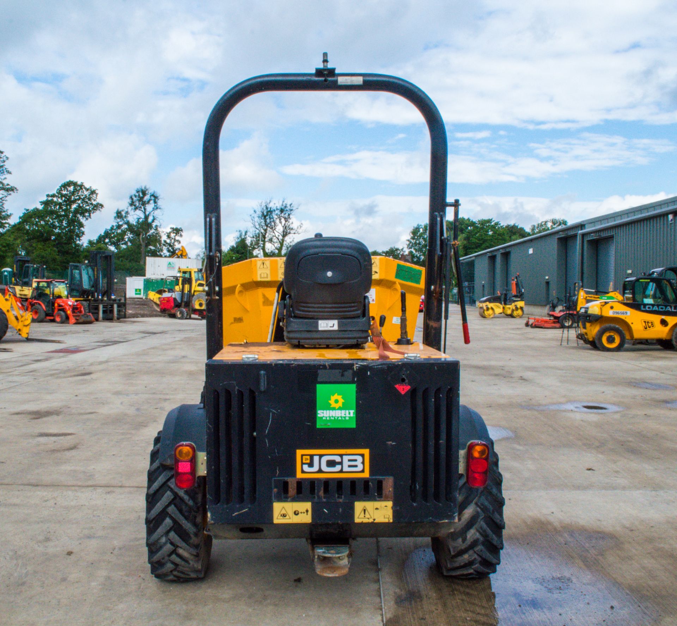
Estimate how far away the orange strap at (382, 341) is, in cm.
327.5
